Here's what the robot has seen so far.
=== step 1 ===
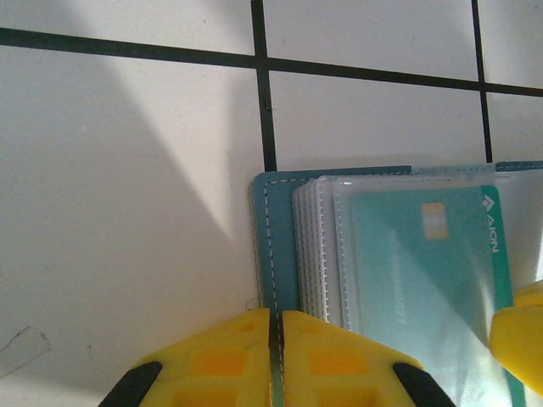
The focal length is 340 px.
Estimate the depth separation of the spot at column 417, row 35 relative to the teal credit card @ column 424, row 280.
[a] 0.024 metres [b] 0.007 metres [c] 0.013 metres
a
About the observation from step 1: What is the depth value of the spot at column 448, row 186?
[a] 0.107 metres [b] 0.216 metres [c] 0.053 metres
a
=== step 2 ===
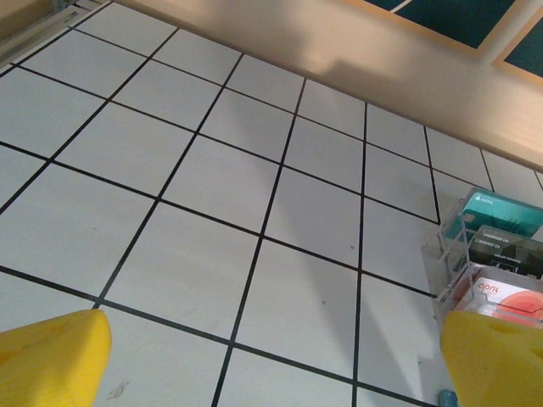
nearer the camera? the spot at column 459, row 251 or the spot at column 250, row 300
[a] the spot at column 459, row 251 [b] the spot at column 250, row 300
b
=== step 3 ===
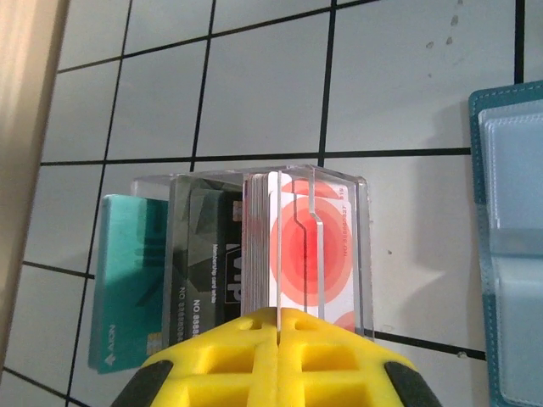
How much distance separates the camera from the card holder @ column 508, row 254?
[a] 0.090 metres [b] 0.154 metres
b
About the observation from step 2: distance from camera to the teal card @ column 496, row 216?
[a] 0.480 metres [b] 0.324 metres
b
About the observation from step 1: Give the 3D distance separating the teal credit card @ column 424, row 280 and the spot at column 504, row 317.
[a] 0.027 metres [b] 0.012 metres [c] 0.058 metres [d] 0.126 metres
a
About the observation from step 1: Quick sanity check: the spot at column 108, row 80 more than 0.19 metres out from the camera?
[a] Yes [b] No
b
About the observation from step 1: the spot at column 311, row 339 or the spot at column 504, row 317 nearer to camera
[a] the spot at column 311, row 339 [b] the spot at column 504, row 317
a
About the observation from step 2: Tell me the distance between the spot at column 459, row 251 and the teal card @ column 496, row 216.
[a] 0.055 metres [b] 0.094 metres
a
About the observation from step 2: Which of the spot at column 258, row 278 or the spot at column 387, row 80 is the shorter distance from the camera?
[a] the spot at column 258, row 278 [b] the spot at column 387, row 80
a
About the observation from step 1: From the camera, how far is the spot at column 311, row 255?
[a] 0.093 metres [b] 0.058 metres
a
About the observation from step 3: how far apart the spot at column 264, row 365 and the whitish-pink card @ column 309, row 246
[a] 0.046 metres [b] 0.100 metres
b
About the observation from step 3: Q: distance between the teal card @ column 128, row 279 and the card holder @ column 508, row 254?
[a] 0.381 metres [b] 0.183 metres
b
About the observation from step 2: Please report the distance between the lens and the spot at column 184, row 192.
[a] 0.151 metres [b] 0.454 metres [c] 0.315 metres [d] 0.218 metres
c
